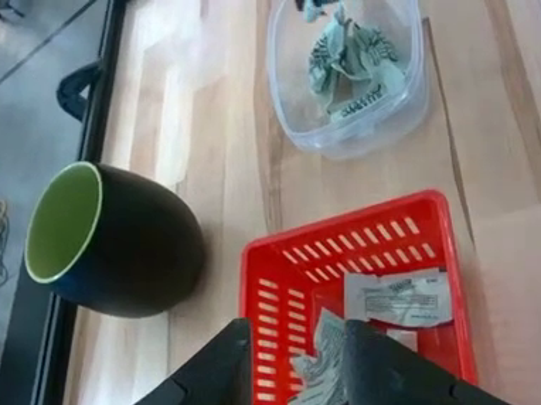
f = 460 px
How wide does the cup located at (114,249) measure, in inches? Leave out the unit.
4.9

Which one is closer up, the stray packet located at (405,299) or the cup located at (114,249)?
stray packet

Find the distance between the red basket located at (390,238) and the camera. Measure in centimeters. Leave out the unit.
23.4

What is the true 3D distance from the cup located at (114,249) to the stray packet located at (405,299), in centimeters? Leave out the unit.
17.3

